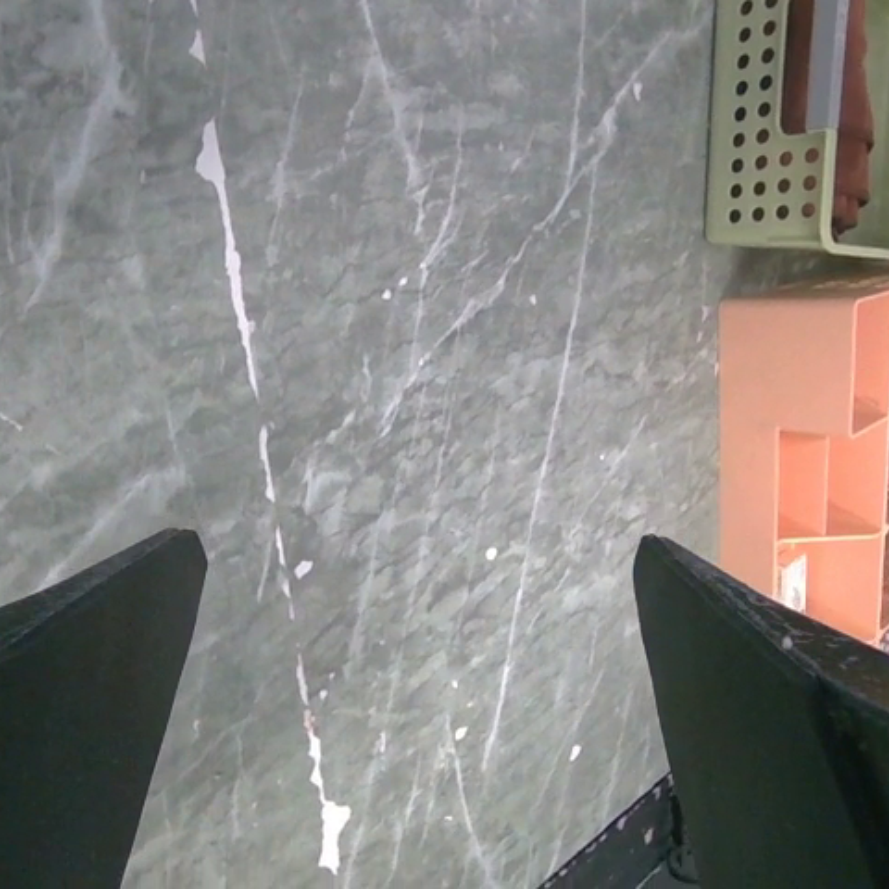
Left or right of the gripper: the pale green basket at (769, 167)? Confirmed: right.
The pale green basket at (769, 167) is how far from the camera? Somewhere near 18.1 in.
